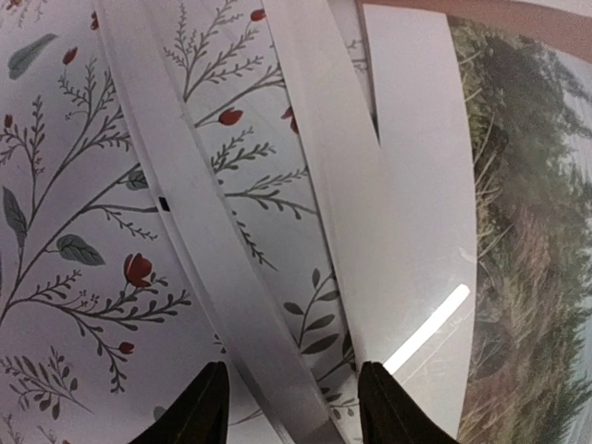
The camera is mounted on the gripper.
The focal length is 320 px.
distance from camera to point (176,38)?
It's roughly 102 mm from the lens.
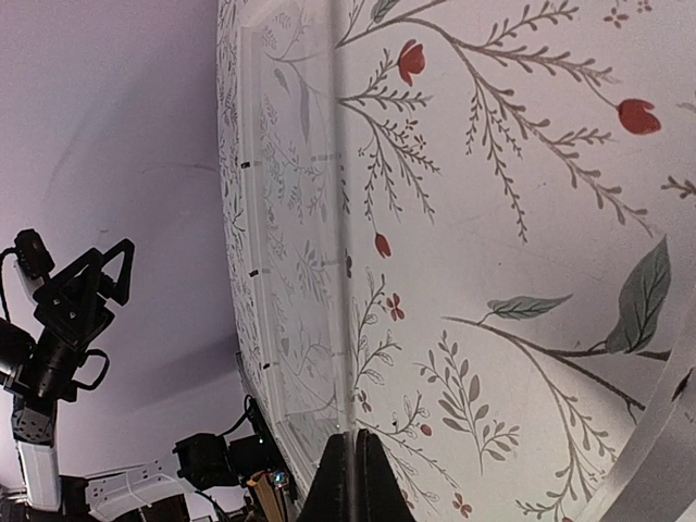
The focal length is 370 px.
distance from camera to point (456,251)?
It's roughly 115 mm from the lens.
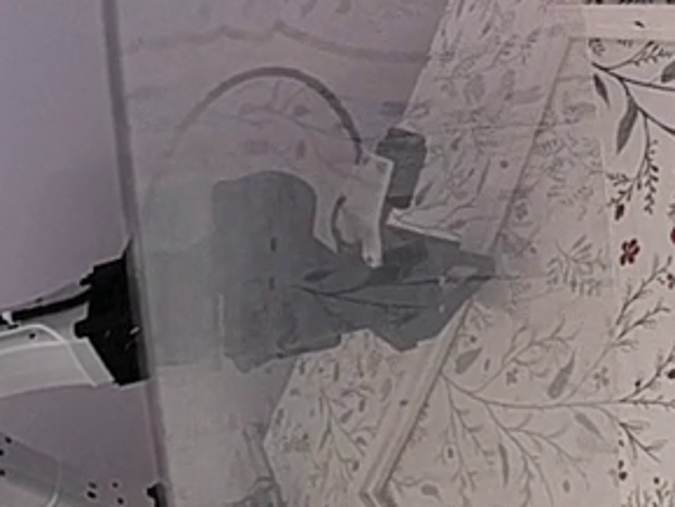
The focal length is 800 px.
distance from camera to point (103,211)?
It's roughly 820 mm from the lens.
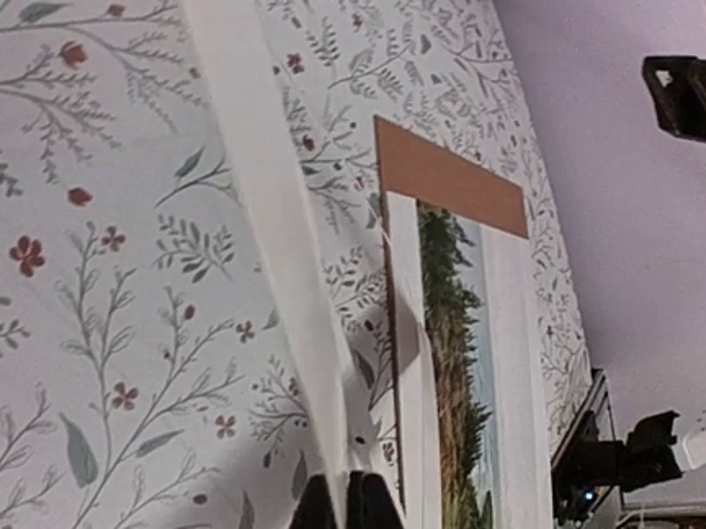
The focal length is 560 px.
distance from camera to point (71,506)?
It's roughly 211 mm from the lens.
